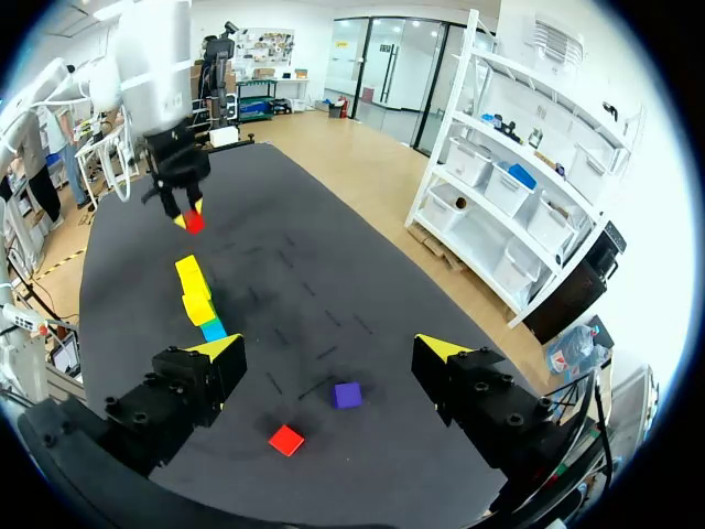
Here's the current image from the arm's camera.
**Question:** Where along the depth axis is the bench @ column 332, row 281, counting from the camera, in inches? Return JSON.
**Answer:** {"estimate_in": 15.9}

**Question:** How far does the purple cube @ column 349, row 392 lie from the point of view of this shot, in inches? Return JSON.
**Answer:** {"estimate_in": 9.9}

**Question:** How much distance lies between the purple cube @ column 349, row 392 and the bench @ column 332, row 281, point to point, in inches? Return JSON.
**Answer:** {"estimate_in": 7.8}

